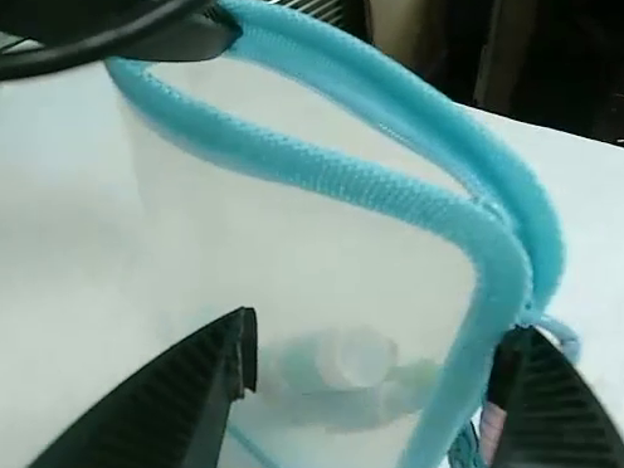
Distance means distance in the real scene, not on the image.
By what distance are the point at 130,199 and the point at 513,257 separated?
36.5cm

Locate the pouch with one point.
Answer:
[356,268]

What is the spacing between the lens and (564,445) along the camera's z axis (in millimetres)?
86

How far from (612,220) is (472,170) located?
0.320m

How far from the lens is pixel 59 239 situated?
40.0 cm

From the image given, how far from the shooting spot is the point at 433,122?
139 millimetres

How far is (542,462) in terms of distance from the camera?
0.270 ft

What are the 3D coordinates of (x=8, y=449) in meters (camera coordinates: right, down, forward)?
(-0.157, 0.112, 0.288)

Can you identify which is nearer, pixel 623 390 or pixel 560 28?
pixel 623 390

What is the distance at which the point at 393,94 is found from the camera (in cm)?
14.4

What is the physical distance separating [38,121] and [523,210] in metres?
0.496

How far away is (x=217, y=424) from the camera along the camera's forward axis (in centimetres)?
10.5

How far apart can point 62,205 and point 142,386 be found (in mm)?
370

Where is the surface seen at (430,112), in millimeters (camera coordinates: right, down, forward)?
(29, -29, 139)

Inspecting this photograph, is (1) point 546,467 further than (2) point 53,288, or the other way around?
(2) point 53,288

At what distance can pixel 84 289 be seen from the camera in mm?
368

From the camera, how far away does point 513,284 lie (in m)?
0.129

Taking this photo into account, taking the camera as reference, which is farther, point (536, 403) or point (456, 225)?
point (456, 225)
